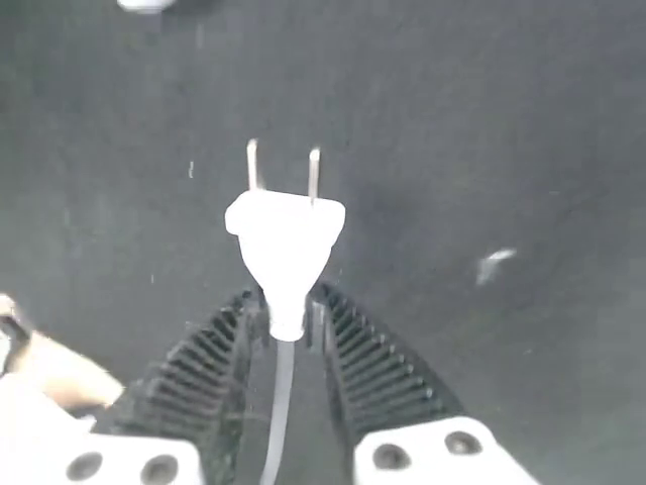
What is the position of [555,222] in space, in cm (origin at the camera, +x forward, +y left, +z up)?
(16.5, -8.5, 0.5)

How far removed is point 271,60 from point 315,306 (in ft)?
0.246

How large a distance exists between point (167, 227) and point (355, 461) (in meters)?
0.113

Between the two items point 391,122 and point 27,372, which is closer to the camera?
point 391,122

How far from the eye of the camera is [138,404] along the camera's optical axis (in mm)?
84

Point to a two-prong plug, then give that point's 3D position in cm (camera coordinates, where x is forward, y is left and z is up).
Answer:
(285, 231), at (11.2, 0.8, 0.1)

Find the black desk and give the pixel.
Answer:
[486,121]

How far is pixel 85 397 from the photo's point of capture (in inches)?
7.53

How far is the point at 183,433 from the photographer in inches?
3.11

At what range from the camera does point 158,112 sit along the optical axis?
0.144 metres

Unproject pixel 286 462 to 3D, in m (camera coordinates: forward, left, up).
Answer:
(0.211, 0.014, -0.103)

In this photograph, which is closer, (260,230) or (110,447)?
(110,447)

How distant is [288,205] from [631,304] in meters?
0.152

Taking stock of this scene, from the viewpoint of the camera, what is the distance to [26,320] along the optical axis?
6.86 inches

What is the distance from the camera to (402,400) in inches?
3.41

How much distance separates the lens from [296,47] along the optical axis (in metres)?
0.137

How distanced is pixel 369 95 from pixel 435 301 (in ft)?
0.270

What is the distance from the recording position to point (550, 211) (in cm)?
16.3
